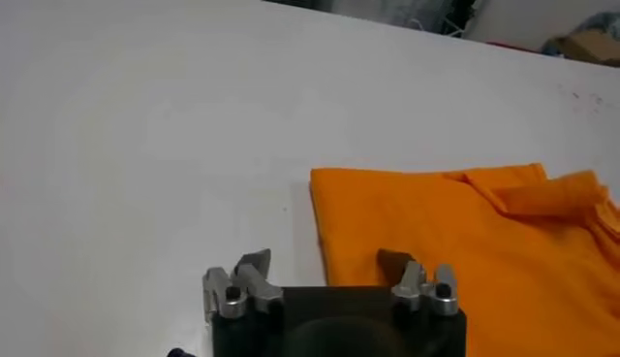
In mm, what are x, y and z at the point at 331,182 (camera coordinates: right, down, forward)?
(16, 1, 266)

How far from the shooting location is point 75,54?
0.326 m

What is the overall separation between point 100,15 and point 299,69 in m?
0.250

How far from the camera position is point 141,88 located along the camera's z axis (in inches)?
12.37

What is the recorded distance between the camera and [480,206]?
28.9 cm

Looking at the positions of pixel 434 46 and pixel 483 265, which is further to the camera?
pixel 434 46

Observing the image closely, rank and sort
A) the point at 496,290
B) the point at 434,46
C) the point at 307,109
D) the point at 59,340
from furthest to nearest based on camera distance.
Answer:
the point at 434,46 > the point at 307,109 > the point at 496,290 > the point at 59,340

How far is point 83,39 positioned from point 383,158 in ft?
1.150

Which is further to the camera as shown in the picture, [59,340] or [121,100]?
[121,100]

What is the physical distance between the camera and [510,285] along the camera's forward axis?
240 mm

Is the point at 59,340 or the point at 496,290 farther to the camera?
the point at 496,290

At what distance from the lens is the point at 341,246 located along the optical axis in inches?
9.69

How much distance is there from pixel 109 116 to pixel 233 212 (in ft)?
0.491

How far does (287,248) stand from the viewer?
0.772 feet

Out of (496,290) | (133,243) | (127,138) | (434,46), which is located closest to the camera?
(133,243)

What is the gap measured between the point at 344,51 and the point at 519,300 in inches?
14.60

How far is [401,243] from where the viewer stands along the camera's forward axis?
25.8 centimetres

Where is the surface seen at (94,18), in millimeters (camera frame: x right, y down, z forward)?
(-260, -193, 375)

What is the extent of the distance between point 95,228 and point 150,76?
0.604 ft

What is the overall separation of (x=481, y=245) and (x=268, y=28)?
0.390 m

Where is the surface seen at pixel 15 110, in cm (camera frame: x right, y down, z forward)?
(-24.8, -5.9, 26.3)

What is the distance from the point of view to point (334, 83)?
1.307 ft

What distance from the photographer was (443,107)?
420 millimetres
